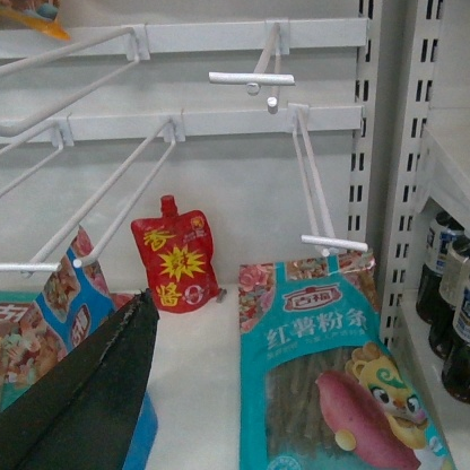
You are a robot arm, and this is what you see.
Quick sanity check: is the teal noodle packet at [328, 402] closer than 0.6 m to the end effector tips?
yes
